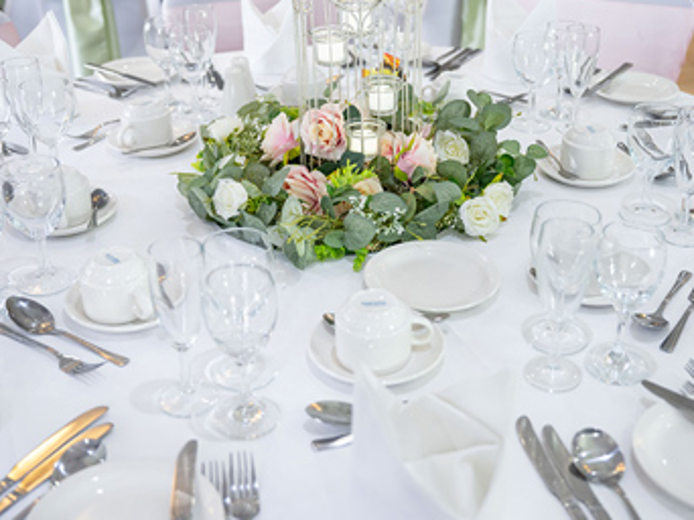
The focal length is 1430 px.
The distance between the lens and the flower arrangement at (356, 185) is 1.82 metres.
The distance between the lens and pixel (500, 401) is 1.38 metres.
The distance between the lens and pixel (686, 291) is 1.75 metres.
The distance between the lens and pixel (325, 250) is 1.80 metres.
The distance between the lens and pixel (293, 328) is 1.67 metres.
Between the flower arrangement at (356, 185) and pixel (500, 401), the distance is 0.51 metres.
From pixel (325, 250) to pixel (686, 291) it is 0.45 metres.
